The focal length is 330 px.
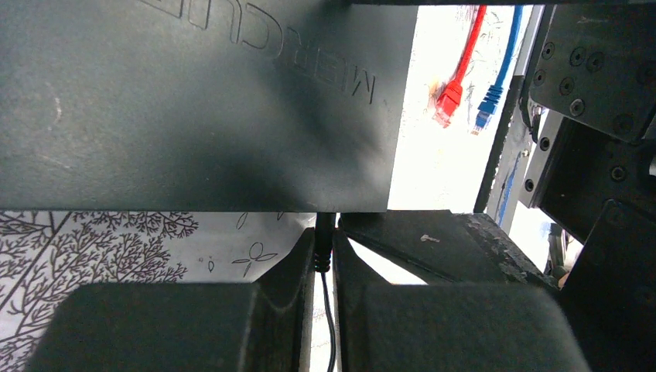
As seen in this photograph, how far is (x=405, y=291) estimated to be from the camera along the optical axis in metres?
0.034

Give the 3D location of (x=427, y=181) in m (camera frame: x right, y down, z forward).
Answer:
(0.071, -0.006, 0.240)

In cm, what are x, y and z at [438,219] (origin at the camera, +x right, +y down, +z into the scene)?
(5.1, 1.4, 15.6)

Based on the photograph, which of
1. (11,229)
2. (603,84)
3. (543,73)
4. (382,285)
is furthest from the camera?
(543,73)

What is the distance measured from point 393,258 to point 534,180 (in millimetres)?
73

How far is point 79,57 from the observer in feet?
0.197

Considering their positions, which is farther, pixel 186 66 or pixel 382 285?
pixel 186 66

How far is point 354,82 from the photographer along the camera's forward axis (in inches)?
4.78

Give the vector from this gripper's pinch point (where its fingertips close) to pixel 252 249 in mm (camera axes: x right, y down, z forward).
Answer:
(-28, 5, -19)

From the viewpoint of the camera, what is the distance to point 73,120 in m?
0.061

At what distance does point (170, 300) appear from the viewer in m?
0.033

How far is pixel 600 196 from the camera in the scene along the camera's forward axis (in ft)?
0.407

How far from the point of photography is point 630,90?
0.316 feet

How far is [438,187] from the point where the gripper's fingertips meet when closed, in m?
0.138

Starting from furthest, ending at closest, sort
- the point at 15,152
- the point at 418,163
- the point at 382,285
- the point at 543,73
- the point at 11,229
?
the point at 418,163 > the point at 543,73 > the point at 11,229 > the point at 15,152 > the point at 382,285

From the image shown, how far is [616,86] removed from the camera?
10.0cm

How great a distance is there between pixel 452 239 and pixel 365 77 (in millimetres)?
77

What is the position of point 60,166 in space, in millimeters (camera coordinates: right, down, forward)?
(-50, -4, 61)

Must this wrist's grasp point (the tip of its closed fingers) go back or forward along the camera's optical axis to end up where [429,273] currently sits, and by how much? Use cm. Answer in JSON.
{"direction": "back", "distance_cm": 2.2}

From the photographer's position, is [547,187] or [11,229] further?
[547,187]

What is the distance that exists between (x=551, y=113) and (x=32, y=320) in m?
0.184

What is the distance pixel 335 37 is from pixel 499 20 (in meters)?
0.272

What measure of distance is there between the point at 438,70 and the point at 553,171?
115 millimetres

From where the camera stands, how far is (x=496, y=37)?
0.306 meters

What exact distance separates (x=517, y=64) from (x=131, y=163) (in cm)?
41.2

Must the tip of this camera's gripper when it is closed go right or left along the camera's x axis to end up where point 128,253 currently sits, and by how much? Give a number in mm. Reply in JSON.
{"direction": "left", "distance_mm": 56}

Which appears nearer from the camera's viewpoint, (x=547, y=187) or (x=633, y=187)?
(x=633, y=187)
